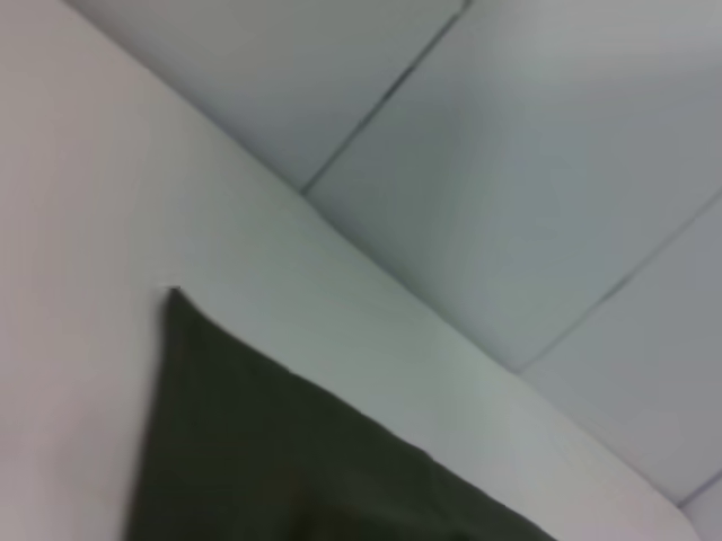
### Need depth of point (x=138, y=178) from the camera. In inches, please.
~20.3 inches.

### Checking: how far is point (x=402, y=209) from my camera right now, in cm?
~76.8 centimetres.

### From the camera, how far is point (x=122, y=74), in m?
~0.647 metres.

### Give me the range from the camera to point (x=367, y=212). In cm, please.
~76.9 centimetres.

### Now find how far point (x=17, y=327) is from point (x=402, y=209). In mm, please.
~506 millimetres.

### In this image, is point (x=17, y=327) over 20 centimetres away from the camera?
Yep.

